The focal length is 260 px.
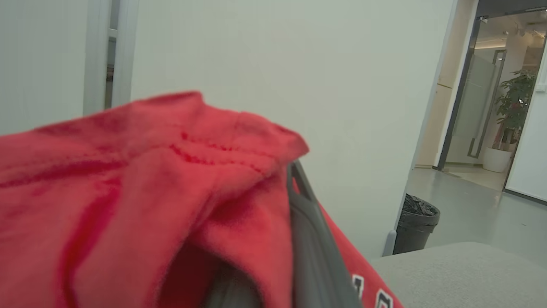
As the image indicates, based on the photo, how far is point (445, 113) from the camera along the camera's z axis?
3510mm

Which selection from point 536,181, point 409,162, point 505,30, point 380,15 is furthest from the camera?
point 505,30

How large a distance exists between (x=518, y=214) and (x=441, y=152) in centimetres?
146.1

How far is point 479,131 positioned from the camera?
371.9 cm

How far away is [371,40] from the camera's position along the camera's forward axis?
760mm

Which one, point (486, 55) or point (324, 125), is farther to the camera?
point (486, 55)

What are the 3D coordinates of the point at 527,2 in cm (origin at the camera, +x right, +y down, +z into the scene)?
(304.8, -180.0, 282.2)

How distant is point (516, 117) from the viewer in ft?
11.054

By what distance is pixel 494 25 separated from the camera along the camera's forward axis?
3.268m

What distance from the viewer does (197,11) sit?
544 mm

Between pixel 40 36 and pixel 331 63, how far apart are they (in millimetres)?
669

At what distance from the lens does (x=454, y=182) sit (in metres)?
3.072

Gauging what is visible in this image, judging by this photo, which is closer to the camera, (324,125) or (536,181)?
(324,125)

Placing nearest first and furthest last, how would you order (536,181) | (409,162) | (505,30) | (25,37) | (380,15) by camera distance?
(25,37), (380,15), (409,162), (536,181), (505,30)

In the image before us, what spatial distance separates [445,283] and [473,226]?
71.96 inches

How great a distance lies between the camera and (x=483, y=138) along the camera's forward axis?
12.424ft

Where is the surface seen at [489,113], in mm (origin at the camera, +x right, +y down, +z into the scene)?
(3190, -603, 3694)

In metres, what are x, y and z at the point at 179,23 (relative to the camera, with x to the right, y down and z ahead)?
(-0.206, -0.286, 0.537)

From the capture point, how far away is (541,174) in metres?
2.614

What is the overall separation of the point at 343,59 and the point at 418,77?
0.342 m

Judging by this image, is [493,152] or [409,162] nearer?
[409,162]

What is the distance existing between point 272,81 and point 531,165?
3.458m
